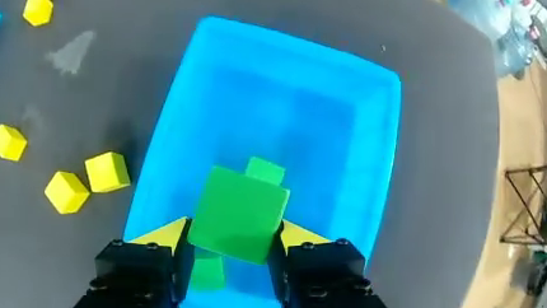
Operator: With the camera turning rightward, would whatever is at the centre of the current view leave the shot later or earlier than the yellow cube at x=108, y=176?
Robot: later
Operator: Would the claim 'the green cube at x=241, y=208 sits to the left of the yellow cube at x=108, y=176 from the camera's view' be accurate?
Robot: no
